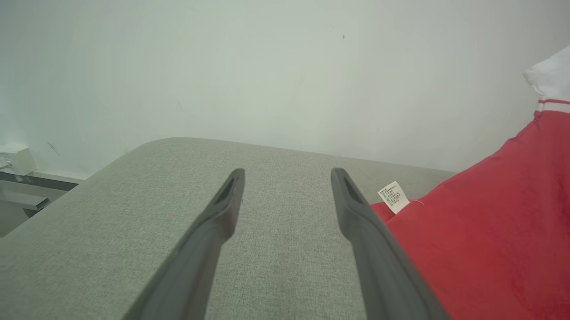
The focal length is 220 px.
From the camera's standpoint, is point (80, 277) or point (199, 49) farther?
point (199, 49)

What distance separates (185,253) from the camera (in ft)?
0.204

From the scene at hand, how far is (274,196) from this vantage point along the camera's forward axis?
0.987ft

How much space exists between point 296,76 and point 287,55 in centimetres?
5.5

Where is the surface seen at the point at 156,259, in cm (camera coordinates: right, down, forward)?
(-12.7, 9.0, 20.6)

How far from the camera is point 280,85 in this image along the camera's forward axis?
1.837ft

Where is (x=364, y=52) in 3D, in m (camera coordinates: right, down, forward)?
(0.194, -0.287, 0.519)

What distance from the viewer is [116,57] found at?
0.539 m

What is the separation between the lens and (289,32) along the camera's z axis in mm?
506

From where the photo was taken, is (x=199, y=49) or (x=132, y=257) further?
(x=199, y=49)

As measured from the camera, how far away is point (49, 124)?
2.047ft

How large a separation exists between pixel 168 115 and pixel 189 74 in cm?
13.5

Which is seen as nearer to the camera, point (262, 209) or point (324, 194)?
point (262, 209)

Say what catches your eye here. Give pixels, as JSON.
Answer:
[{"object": "red fabric", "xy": [490, 231]}]

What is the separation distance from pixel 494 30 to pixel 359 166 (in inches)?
19.38

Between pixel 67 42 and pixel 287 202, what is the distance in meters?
0.731

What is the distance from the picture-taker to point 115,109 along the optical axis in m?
0.599

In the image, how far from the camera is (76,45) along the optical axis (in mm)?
527
